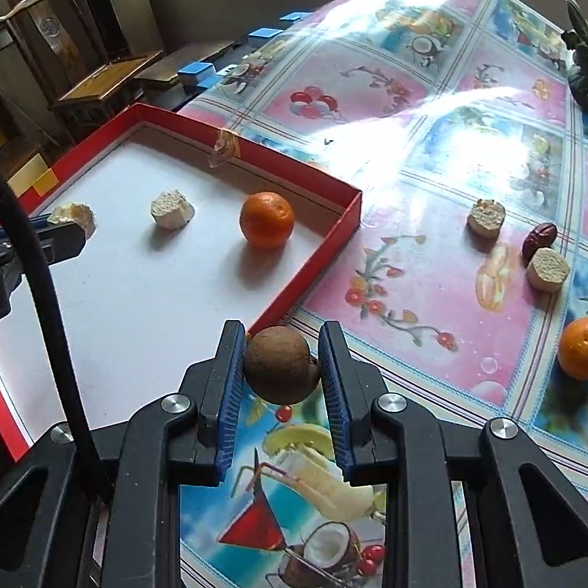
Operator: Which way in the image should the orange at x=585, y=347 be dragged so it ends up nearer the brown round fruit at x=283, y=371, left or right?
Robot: left
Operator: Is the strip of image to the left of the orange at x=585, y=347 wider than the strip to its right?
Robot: yes
